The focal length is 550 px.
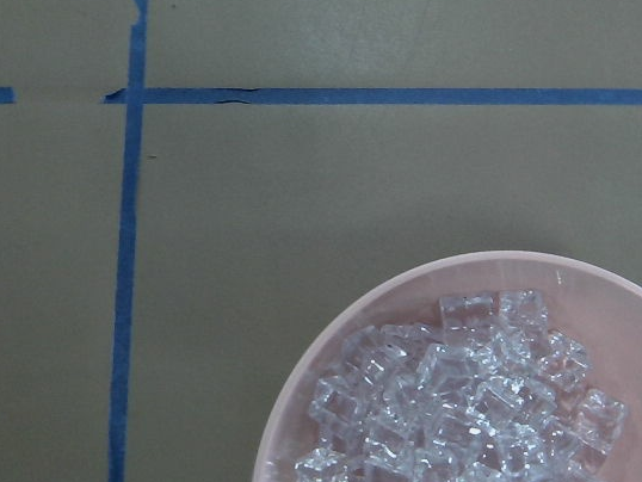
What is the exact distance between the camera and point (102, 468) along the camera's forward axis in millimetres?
299

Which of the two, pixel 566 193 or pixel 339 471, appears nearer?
pixel 339 471

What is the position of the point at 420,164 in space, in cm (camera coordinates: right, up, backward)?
(5.9, 4.6, -33.1)

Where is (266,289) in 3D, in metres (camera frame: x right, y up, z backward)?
(-0.031, -0.028, -0.317)

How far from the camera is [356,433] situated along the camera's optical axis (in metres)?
0.254

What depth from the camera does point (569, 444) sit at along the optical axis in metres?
0.261

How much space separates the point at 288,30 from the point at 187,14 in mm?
63

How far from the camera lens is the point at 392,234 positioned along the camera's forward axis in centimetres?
32.3

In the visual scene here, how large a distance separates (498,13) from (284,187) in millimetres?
173

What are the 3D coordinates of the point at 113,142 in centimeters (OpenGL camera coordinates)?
(-12.3, 5.8, -33.0)

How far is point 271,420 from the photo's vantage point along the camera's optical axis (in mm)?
207

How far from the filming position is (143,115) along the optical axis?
333 millimetres

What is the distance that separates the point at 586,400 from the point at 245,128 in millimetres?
237

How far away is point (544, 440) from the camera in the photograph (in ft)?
0.848

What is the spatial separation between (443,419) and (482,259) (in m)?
0.085

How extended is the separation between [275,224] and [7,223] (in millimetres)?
155

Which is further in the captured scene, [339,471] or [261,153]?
[261,153]

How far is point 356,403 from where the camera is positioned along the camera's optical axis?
0.253m

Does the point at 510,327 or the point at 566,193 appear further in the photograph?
the point at 566,193

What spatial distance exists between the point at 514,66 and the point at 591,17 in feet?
0.196

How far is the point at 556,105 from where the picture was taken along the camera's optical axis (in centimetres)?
33.8
